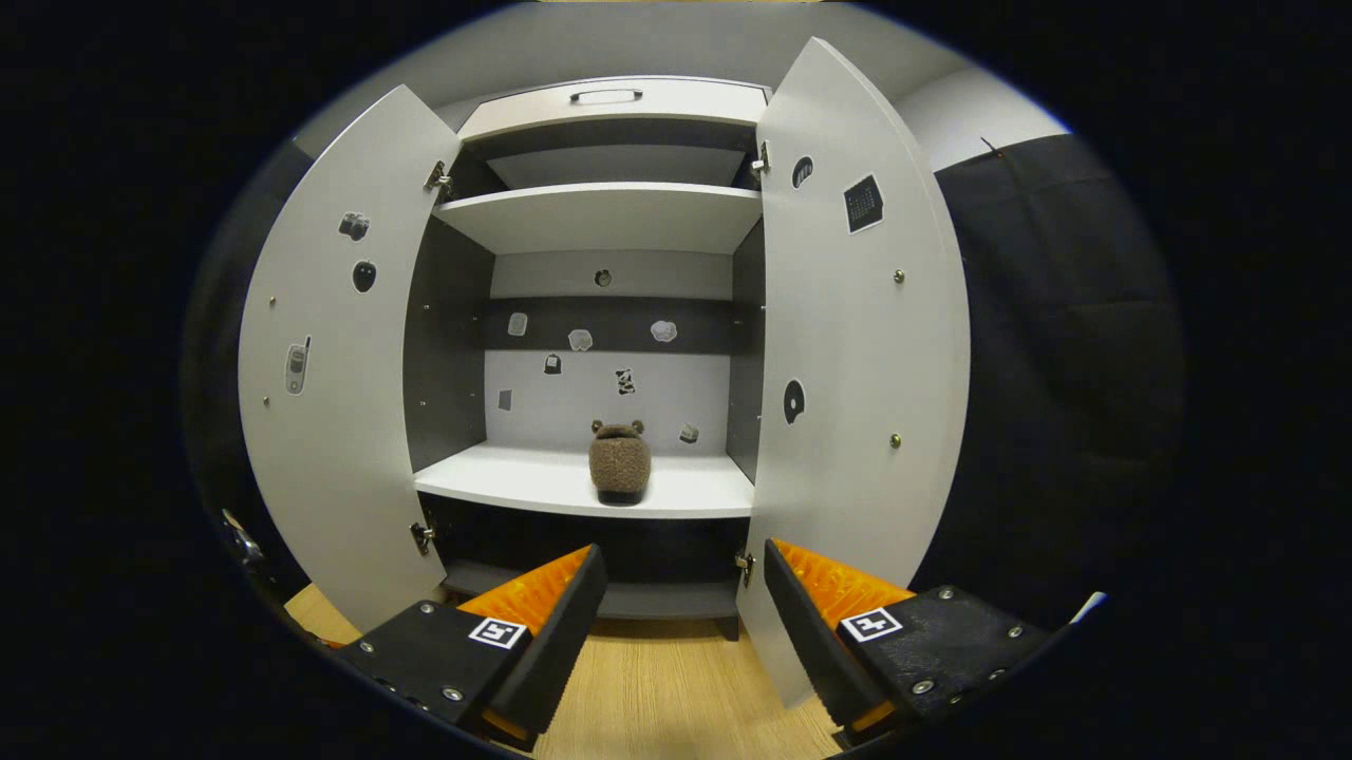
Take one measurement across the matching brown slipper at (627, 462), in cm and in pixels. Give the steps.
Real size ≈ 7.7 cm
Endpoints: (588, 463), (651, 462)
Size in pixels = √((651 - 588)² + (463 - 462)²) = 63 px
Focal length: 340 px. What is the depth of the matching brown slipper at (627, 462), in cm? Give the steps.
Depth = focal length · real size / size in pixels = 340 · 7.7 / 63 = 41.6 cm
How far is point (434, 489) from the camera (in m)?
0.37
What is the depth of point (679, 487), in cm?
46.8
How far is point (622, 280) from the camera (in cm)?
65.1
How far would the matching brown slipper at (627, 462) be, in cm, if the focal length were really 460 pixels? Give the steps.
Depth = focal length · real size / size in pixels = 460 · 7.7 / 63 = 56.2 cm
